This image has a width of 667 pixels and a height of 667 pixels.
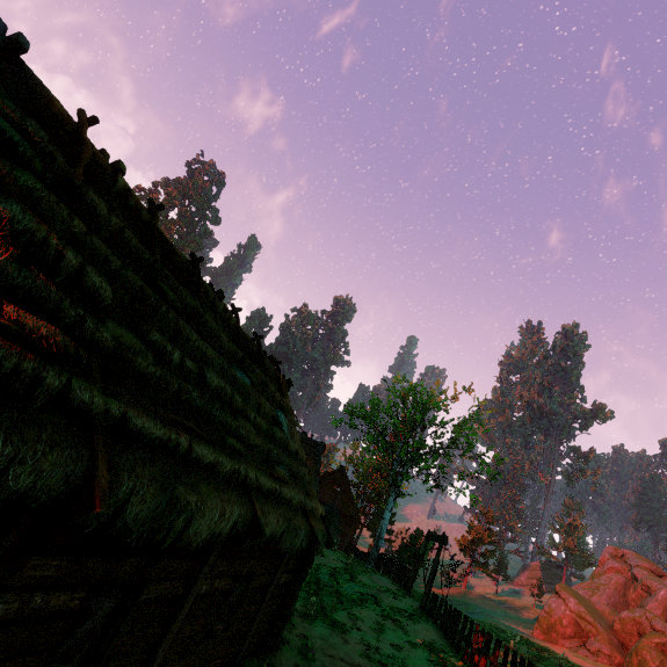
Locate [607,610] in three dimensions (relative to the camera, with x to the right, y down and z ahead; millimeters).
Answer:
(25457, 25791, 33123)

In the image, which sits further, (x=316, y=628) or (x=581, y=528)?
(x=581, y=528)

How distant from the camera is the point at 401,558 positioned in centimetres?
2838

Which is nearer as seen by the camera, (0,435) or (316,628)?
(0,435)

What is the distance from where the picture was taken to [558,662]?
2265 centimetres

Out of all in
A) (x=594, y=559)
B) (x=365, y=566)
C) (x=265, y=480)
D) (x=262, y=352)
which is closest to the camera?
(x=265, y=480)

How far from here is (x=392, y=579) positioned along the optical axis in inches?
979

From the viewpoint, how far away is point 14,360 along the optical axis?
3.43m

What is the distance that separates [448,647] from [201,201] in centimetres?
8167

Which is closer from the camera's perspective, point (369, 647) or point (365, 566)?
point (369, 647)

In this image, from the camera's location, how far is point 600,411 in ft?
250

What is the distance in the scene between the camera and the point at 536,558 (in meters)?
71.5

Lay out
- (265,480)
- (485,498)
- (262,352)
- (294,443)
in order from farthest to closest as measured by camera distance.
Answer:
(485,498) > (262,352) > (294,443) > (265,480)

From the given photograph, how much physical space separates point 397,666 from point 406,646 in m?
2.02

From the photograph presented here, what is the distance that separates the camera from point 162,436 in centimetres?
520

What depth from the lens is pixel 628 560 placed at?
145 ft

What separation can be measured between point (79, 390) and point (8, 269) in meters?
1.40

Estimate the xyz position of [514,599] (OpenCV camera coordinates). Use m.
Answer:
(24.85, 36.46, 49.26)

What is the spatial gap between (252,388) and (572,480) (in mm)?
86044

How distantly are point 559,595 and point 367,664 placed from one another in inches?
1287

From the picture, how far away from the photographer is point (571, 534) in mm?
61405

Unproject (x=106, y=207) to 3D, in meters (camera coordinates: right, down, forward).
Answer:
(-3.85, -2.14, 6.48)

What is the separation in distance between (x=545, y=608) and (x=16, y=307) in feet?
149
